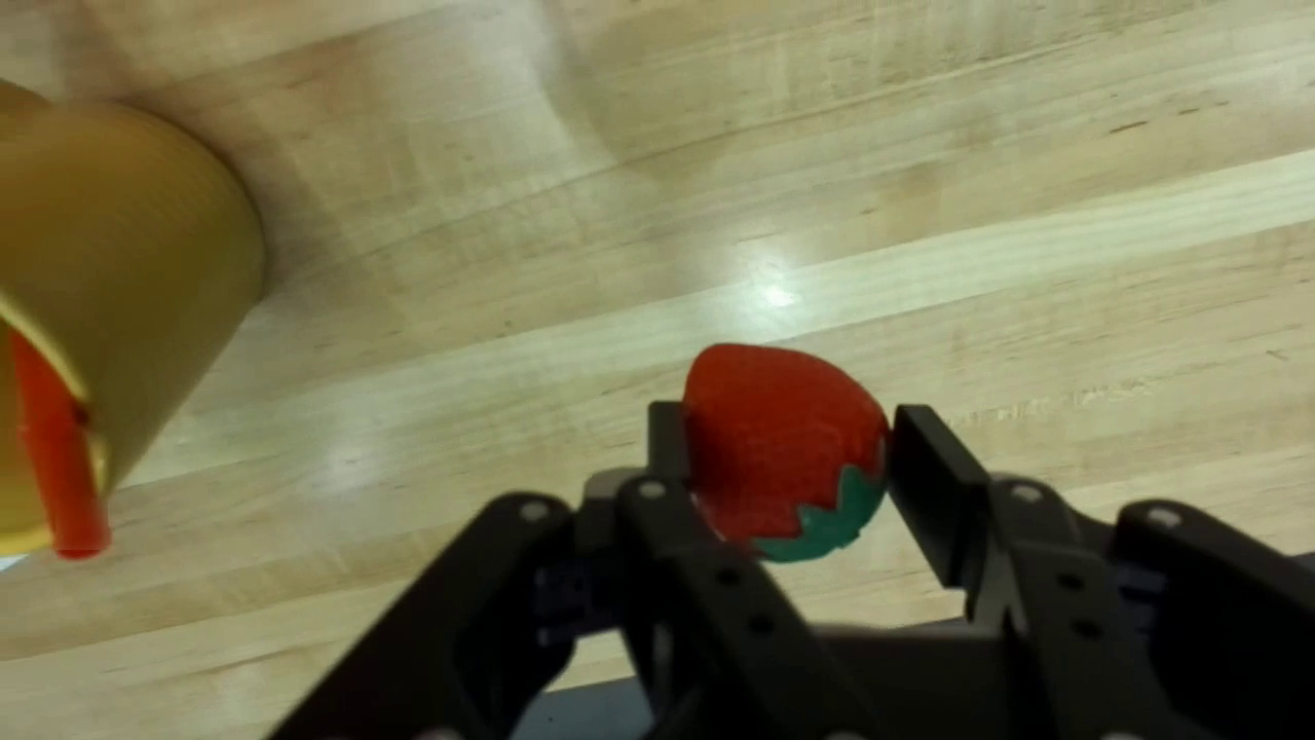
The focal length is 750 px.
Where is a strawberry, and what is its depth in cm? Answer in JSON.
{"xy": [772, 431], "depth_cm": 14.7}
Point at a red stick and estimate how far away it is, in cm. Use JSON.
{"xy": [60, 463], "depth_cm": 15.1}
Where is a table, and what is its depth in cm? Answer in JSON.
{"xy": [616, 237], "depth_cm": 25.4}
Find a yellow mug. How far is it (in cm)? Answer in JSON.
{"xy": [134, 225], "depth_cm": 18.7}
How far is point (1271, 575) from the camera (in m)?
0.103
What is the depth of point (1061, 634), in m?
0.085
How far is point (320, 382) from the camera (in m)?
0.281
